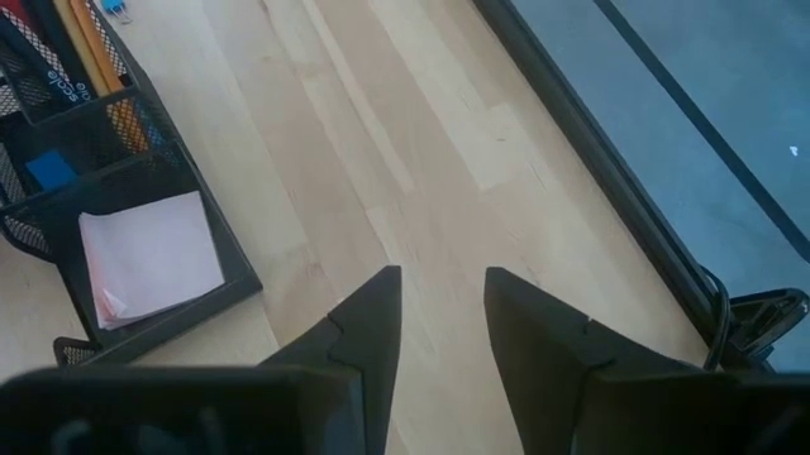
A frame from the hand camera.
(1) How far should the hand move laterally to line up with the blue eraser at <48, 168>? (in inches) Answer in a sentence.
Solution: Lining my fingers up with the blue eraser at <48, 168> takes a sideways move of 9.6 inches to the left.
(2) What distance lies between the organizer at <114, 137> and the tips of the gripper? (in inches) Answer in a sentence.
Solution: The gap from the gripper tips to the organizer at <114, 137> is around 9.5 inches.
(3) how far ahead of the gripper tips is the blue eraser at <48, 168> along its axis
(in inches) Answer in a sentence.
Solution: The along-axis distance from the fingertips to the blue eraser at <48, 168> works out to 6.5 inches.
